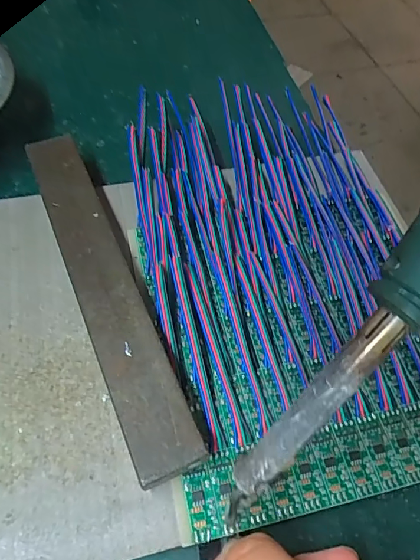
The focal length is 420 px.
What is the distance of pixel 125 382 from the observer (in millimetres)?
184

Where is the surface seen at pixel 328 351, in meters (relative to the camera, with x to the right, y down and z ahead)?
(0.061, 0.037, 0.215)

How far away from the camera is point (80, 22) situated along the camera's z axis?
1.185ft

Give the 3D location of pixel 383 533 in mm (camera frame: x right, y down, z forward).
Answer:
(76, 111, 183)

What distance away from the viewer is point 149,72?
0.34 meters

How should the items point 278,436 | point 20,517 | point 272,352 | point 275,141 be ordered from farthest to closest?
point 275,141
point 272,352
point 20,517
point 278,436

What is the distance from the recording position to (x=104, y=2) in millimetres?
382

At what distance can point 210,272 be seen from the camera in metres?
0.23

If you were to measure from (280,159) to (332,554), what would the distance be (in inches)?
8.36

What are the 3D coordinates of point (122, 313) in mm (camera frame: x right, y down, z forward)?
(-42, 16, 201)

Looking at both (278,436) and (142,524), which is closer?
(278,436)

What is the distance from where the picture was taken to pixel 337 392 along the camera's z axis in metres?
0.14

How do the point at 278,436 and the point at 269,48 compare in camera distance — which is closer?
the point at 278,436

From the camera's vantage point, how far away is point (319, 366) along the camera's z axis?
0.21m

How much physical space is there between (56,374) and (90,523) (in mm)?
67

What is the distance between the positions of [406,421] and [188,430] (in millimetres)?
104

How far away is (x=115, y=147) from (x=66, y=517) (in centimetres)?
22.7

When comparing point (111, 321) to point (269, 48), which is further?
point (269, 48)

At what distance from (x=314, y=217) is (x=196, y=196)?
0.238 ft

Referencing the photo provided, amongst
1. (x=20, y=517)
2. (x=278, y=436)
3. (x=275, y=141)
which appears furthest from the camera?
(x=275, y=141)

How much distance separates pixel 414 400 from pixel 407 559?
2.65 inches

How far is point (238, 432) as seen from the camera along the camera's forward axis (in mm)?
192

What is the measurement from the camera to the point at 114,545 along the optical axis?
0.550 ft
